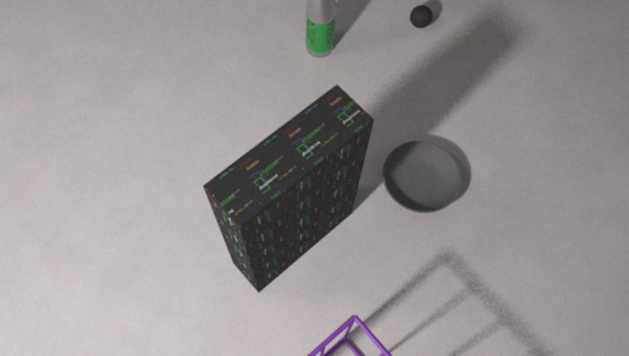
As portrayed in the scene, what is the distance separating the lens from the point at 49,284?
32.92 inches

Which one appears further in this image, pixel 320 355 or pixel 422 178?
pixel 422 178

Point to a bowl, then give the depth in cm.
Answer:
[421, 176], 91.5 cm

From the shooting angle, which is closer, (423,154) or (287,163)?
(287,163)

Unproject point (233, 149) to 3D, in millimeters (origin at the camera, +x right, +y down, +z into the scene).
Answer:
(-131, -46, 931)

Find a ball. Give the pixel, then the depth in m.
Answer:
[420, 16], 1.004 m

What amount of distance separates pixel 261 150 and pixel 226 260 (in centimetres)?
30.5

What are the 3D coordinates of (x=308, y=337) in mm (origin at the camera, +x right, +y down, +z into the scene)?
(-8, 225, 815)

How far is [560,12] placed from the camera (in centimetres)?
106.0

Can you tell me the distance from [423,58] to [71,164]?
613 millimetres

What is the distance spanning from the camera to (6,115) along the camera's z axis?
946 millimetres

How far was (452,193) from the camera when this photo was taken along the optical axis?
88.9cm

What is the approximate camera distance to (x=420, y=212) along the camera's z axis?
867mm

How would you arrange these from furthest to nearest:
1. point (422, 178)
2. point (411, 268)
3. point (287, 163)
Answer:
point (422, 178), point (411, 268), point (287, 163)

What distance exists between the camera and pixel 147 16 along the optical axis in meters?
1.034

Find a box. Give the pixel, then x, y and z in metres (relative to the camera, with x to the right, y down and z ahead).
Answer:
(291, 187), at (-0.023, 0.010, 0.593)

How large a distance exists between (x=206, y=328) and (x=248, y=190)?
318 mm

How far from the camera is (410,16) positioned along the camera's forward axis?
1019mm

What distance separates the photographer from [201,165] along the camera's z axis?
918mm

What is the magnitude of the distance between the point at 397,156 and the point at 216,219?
0.356 m
